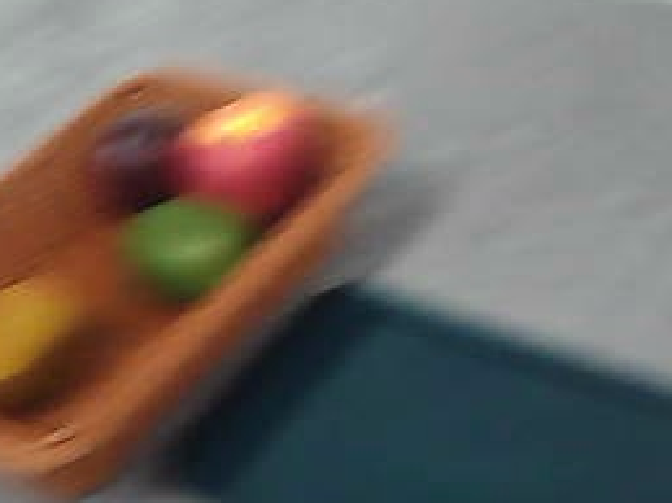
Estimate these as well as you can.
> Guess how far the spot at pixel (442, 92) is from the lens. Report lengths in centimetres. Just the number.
80.4
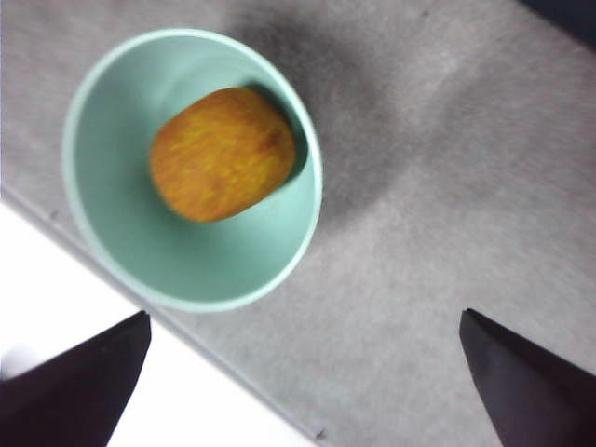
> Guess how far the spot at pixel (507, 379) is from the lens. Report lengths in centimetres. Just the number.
9.8
